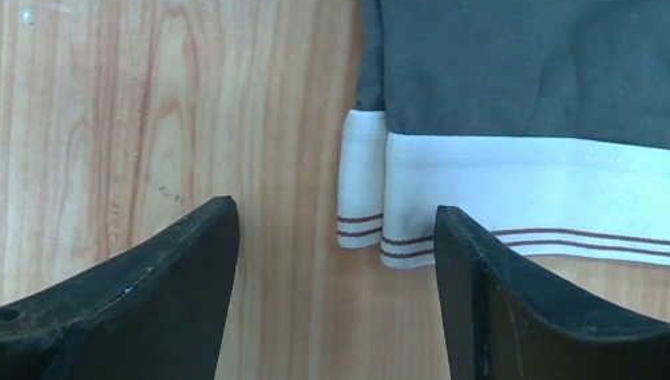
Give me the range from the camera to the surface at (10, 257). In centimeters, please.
14.5 centimeters
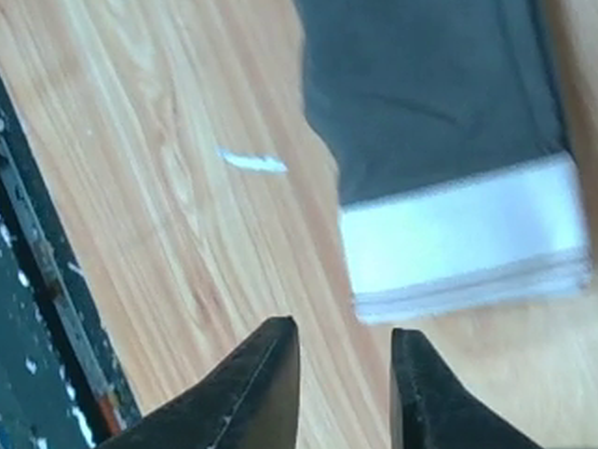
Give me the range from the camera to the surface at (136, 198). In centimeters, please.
34.7 centimeters
